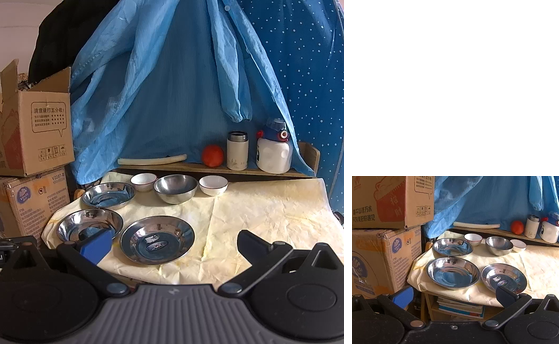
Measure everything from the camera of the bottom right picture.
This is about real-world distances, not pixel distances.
[INFO] distance from the spot at (x=434, y=214) to the spot at (x=528, y=185): 45.8 centimetres
[INFO] sensor-to-spot at (x=358, y=285) distance: 37.0 centimetres
[INFO] distance to the spot at (x=528, y=185) minus distance to the spot at (x=420, y=188): 15.0 centimetres
[INFO] camera depth of the spot at (x=545, y=226): 51.0 centimetres
[INFO] distance camera to the spot at (x=463, y=272): 42.5 centimetres
[INFO] camera-to-spot at (x=434, y=214) distance: 45.8 centimetres
[INFO] the spot at (x=506, y=247) / the spot at (x=358, y=285) distance: 62.6 centimetres
[INFO] distance from the spot at (x=545, y=226) to the spot at (x=463, y=272): 47.8 centimetres
